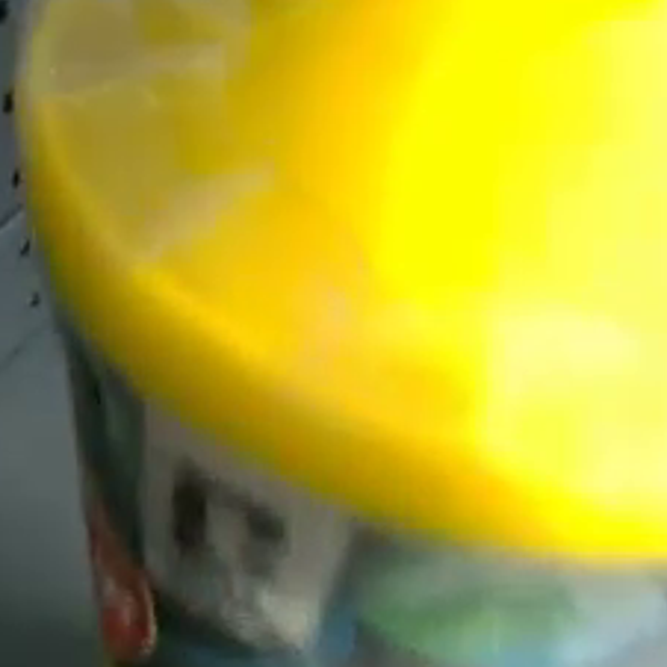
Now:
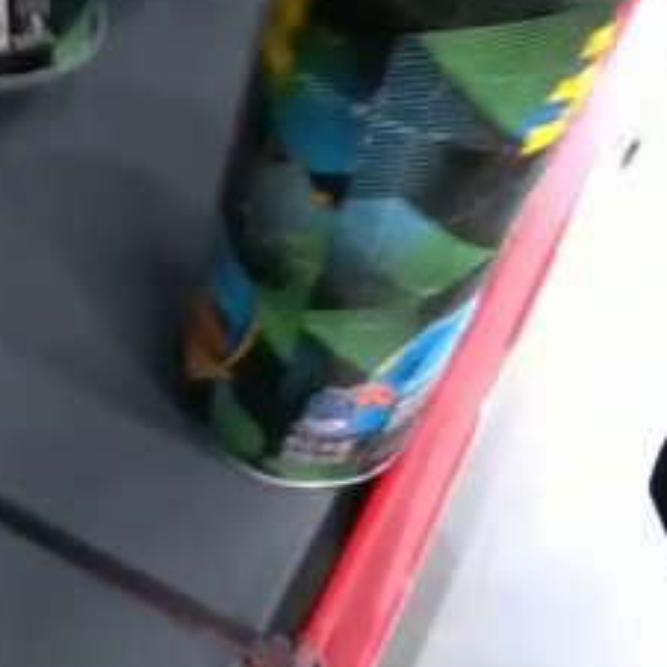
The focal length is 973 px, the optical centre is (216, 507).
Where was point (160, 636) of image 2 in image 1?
out of view
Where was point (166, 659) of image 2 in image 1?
out of view
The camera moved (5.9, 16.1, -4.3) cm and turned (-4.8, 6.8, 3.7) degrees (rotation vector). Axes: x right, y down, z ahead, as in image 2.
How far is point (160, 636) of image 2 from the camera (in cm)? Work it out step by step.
Match in image 1: out of view, so can't triangulate
Depth by eye ≈ 23.1 cm
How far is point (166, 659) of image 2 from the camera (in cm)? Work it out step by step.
Match in image 1: out of view, so can't triangulate
Depth by eye ≈ 22.8 cm
